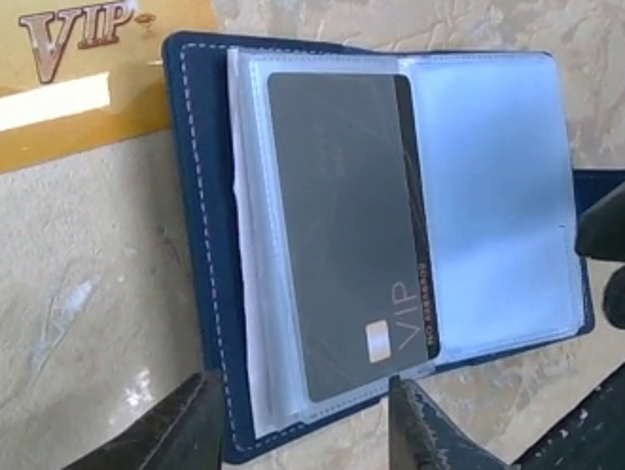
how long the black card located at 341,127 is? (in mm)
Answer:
84mm
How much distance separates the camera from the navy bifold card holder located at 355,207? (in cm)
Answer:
20.1cm
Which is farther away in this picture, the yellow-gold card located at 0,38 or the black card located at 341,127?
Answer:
The black card
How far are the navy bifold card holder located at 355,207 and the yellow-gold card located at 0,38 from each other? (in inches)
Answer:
3.7in
